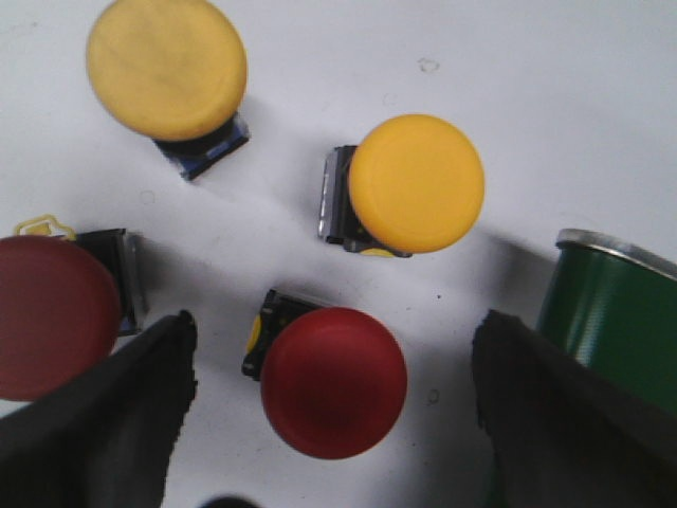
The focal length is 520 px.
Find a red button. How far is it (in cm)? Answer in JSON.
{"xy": [334, 369], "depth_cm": 13.4}
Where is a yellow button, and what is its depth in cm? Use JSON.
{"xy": [165, 58], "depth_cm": 12.8}
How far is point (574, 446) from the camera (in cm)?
7.9
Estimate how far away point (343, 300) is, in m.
0.21
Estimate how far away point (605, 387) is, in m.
0.08
